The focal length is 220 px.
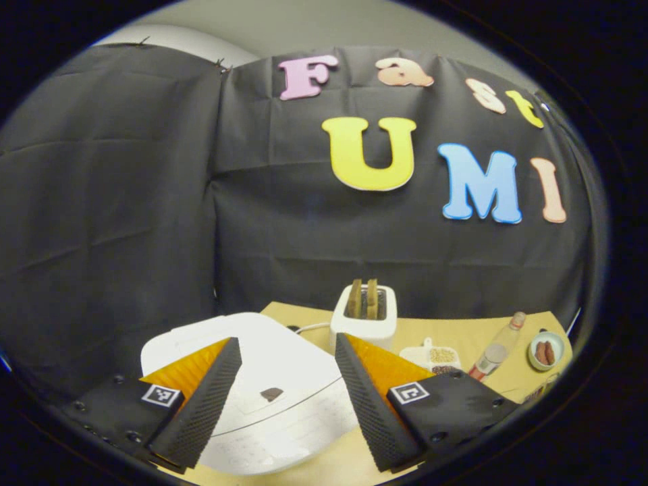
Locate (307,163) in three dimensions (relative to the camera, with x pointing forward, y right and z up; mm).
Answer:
(753, -53, 335)

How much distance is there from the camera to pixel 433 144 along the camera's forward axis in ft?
2.034

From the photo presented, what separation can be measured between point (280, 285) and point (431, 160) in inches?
31.24

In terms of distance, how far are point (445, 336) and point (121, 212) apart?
44.97 inches

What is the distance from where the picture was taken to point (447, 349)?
0.448 m

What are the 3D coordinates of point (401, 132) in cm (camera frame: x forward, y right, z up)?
(63.7, 29.3, 43.5)

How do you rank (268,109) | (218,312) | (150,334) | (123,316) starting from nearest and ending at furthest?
(123,316), (150,334), (268,109), (218,312)

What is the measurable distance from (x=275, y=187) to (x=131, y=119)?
681 mm

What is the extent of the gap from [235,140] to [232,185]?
0.244 metres

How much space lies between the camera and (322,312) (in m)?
0.774

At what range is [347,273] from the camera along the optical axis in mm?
780

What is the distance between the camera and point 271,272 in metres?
0.846

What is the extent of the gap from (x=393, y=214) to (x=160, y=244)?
86.1cm

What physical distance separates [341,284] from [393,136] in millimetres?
643

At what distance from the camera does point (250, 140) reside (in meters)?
0.794

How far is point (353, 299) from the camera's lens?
1.556 ft

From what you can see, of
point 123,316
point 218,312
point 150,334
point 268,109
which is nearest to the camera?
point 123,316

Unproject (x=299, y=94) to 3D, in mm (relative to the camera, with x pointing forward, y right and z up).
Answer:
(719, -70, 729)

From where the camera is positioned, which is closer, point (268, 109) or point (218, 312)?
point (268, 109)

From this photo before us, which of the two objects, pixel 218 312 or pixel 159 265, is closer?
pixel 159 265

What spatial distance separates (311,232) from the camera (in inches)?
30.64

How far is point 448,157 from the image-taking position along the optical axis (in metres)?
0.612

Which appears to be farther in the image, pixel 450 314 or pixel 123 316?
pixel 450 314
